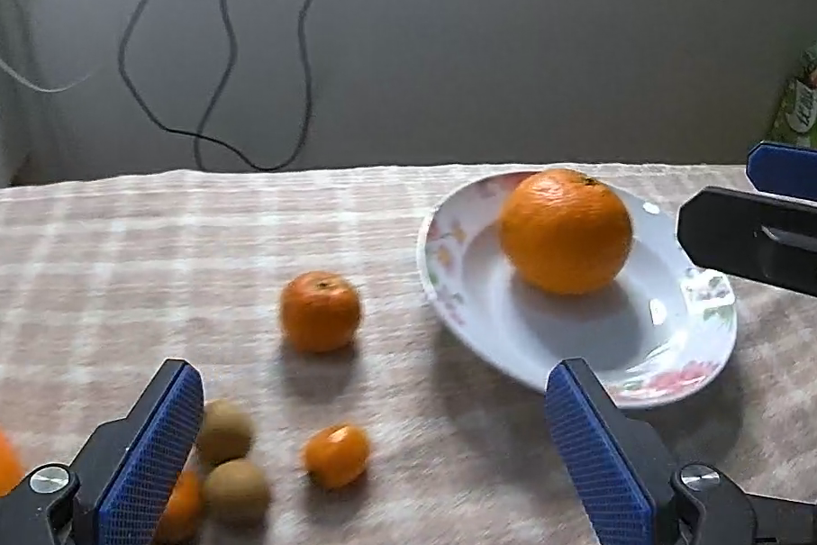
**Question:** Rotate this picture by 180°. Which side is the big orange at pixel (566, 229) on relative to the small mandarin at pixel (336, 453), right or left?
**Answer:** left

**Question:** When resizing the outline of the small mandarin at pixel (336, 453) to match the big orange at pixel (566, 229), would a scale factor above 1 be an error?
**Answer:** no

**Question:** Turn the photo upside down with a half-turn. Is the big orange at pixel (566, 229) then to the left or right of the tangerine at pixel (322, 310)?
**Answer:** left

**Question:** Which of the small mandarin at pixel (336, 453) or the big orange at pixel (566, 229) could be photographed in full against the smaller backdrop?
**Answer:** the small mandarin

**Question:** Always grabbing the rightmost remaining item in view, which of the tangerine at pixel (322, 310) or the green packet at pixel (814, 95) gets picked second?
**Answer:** the tangerine

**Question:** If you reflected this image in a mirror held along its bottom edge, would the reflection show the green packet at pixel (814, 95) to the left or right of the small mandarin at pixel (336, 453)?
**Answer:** right

